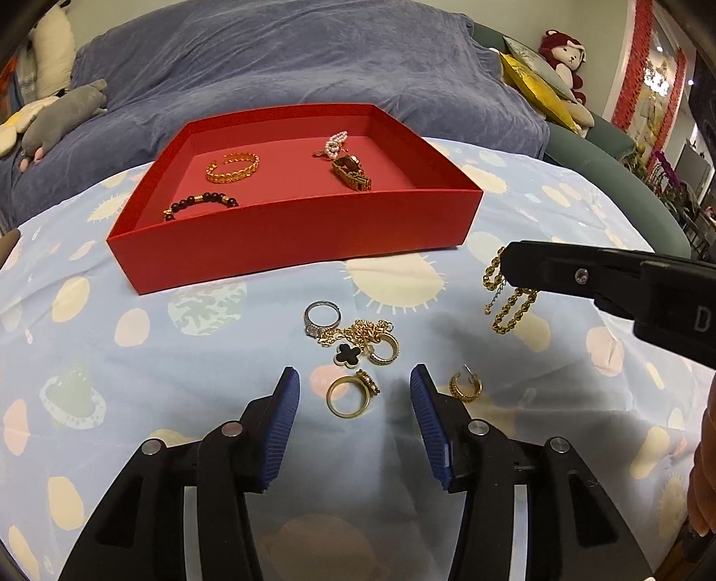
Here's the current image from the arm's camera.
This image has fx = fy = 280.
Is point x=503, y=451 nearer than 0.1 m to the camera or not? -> Yes
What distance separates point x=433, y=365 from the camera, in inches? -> 5.7 in
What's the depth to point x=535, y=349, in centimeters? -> 15.6 cm
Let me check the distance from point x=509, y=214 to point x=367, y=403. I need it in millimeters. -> 241 mm
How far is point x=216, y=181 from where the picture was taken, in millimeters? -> 245 mm
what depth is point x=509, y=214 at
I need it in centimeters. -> 25.9 cm
